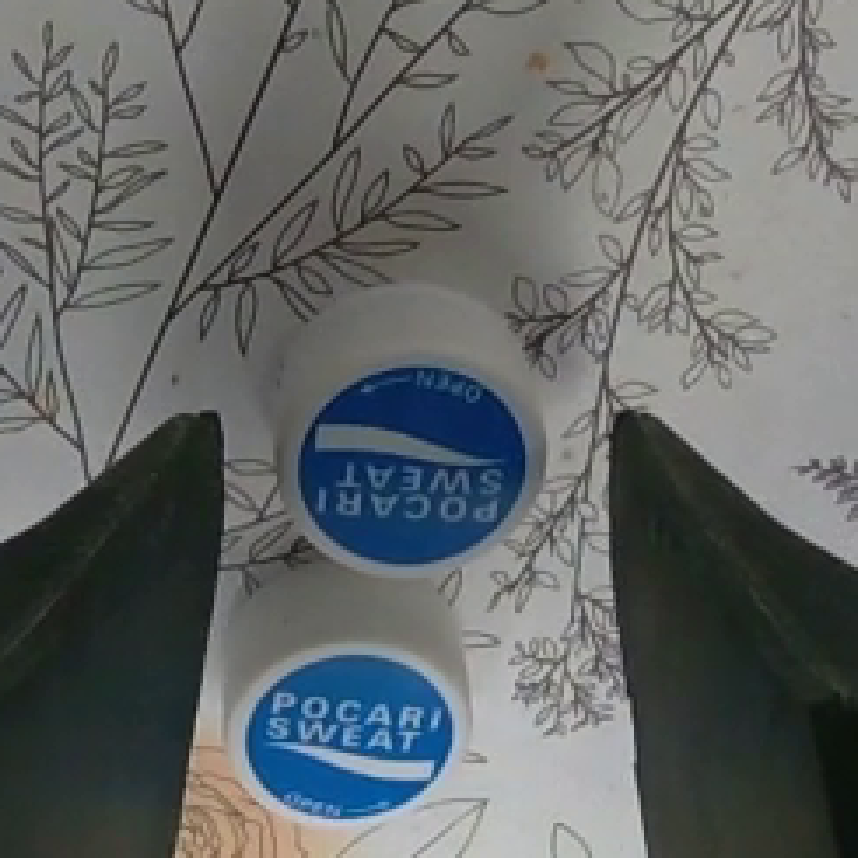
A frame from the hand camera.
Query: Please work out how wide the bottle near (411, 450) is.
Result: 2.8 centimeters.
